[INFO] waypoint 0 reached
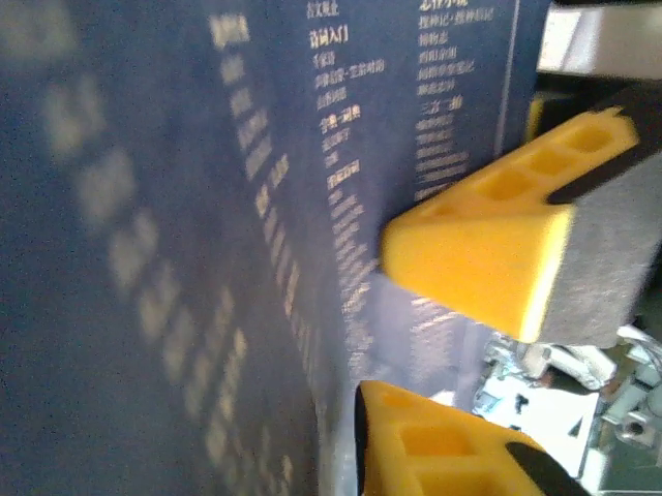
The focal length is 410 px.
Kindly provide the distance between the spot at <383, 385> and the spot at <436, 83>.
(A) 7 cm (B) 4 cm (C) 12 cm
(A)
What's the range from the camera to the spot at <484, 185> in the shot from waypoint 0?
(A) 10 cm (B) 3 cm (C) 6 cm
(A)
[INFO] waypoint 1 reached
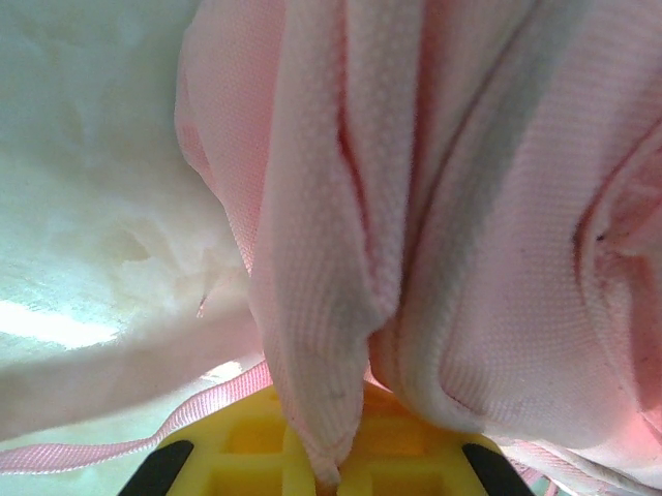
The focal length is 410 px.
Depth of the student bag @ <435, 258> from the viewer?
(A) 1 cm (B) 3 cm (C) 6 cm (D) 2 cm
(C)
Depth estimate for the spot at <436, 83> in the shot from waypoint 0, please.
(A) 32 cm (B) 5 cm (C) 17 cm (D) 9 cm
(D)
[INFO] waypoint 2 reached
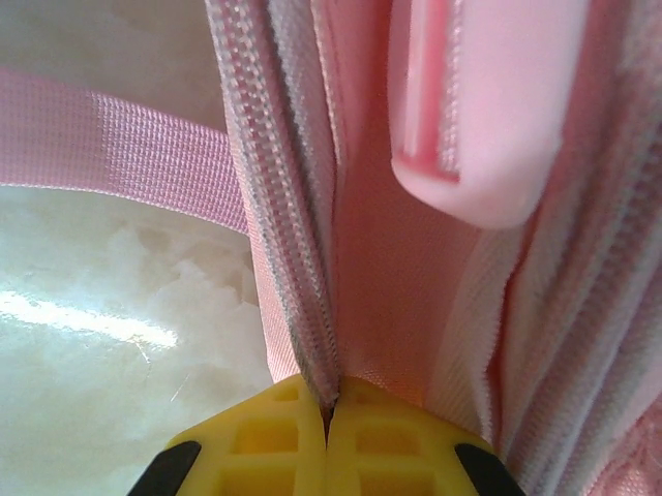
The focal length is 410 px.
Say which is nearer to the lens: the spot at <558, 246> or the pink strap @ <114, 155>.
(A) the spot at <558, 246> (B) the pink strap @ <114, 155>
(A)
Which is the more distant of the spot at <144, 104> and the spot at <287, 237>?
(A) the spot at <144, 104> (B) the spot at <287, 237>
(A)
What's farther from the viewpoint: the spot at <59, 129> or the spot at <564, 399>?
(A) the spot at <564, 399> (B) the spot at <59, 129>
(B)
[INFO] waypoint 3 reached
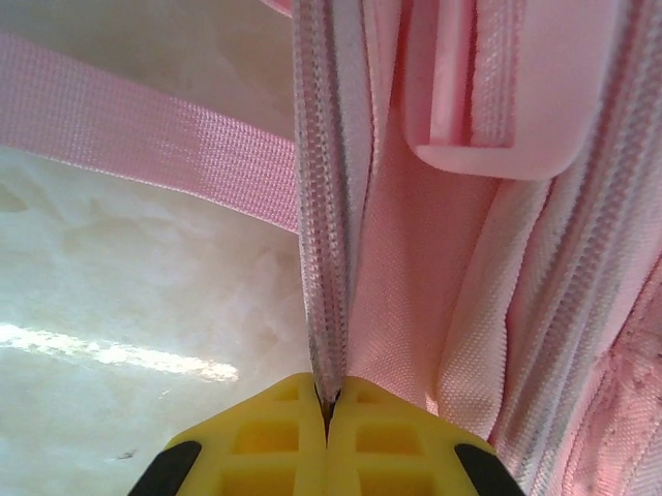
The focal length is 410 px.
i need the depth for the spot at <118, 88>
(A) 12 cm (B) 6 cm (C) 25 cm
(A)
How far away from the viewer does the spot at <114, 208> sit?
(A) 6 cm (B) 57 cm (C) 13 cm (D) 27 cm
(C)
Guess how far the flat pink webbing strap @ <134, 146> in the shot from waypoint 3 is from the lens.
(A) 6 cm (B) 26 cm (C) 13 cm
(C)
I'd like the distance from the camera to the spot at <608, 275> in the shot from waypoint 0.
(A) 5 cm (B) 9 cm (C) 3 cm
(B)
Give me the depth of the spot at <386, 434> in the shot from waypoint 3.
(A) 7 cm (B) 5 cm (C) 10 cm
(A)
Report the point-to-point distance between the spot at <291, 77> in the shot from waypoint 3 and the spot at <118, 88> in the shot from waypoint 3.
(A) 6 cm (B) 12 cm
(A)
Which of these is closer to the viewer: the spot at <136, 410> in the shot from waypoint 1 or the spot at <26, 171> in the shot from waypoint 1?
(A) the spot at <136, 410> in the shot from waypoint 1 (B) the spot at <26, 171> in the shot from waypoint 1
(B)
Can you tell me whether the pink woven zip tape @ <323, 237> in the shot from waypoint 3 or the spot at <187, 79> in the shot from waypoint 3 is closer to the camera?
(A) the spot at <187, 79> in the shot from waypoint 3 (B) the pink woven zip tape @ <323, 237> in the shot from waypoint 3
(B)
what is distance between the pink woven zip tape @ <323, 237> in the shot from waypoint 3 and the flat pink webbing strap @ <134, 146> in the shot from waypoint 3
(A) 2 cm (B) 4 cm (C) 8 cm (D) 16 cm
(C)
